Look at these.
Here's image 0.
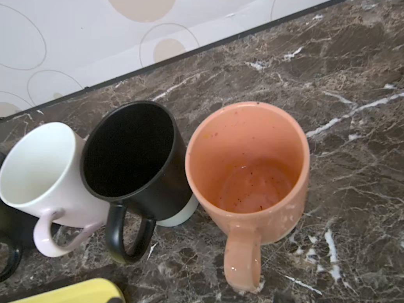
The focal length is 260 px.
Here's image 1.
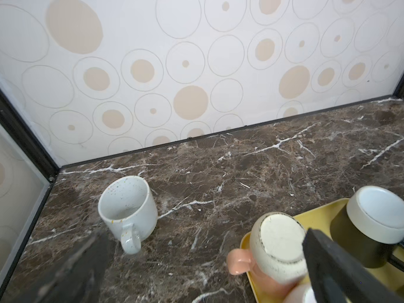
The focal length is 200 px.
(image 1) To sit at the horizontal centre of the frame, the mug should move right.
